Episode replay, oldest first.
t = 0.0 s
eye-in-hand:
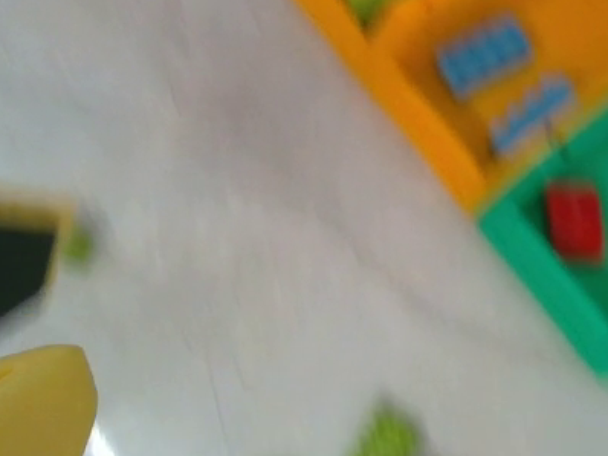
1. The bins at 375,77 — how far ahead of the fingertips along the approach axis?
0.314 meters.
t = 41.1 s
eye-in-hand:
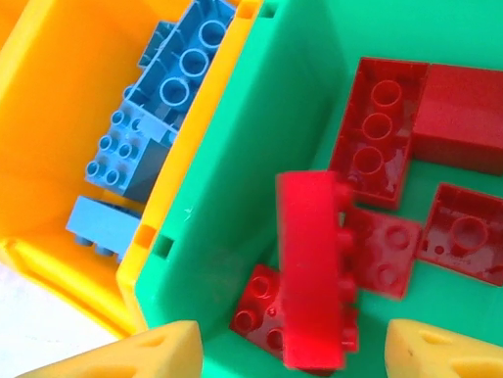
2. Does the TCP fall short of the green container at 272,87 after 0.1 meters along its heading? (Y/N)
N.
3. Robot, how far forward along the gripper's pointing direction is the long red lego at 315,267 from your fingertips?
0.036 meters.
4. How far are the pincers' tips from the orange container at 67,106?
0.179 meters.
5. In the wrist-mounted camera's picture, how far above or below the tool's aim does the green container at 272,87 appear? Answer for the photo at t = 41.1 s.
0.046 meters up.
